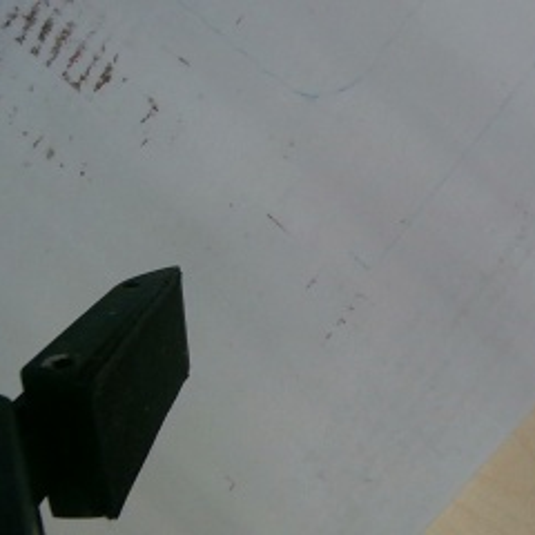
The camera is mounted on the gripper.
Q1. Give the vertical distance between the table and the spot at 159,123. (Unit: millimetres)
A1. approximately 0 millimetres

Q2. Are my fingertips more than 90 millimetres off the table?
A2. yes

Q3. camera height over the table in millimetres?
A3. approximately 278 millimetres

